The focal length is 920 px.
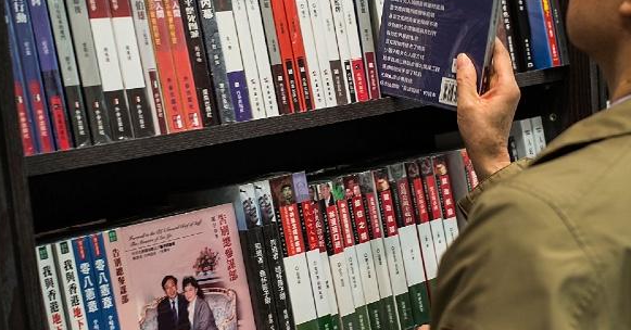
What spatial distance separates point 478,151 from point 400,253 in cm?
23

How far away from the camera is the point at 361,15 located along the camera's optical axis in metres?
1.40

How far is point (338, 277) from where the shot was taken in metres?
1.37

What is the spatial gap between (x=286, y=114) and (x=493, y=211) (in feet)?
1.84

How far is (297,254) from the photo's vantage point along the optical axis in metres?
1.33

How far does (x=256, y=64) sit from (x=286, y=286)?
31 centimetres

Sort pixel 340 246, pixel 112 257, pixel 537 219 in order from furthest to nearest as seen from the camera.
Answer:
pixel 340 246
pixel 112 257
pixel 537 219

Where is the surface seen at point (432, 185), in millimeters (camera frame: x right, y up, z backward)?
(189, -32, -1495)

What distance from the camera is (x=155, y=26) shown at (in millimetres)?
1183

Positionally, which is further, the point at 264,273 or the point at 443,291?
the point at 264,273

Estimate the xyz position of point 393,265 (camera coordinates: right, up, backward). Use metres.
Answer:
(0.12, -0.15, -1.44)

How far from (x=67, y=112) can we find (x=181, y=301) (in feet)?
0.96

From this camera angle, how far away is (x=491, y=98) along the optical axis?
132 centimetres

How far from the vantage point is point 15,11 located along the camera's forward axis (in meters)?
1.06

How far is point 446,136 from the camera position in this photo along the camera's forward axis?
163cm

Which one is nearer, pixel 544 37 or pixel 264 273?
pixel 264 273

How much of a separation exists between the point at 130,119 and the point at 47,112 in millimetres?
113

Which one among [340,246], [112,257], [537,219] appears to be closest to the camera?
[537,219]

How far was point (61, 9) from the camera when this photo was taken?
1100 mm

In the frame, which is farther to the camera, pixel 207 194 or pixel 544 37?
pixel 544 37

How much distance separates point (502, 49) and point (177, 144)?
501 mm

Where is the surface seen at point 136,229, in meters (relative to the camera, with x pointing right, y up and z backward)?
(-0.23, -0.08, -1.18)

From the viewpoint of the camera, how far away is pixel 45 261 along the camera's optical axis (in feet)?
3.60
